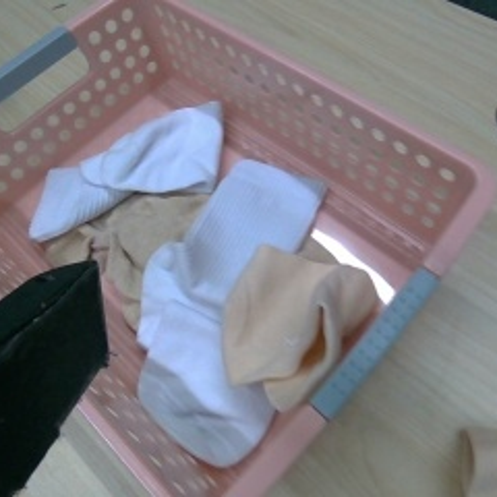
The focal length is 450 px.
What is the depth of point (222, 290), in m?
0.272
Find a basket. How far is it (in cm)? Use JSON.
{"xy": [162, 61], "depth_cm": 37.0}
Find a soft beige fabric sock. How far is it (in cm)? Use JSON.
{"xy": [276, 307], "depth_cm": 25.6}
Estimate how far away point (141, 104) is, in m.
0.377
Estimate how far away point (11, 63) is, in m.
0.296
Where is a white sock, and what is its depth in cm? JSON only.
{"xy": [162, 160], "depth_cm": 32.7}
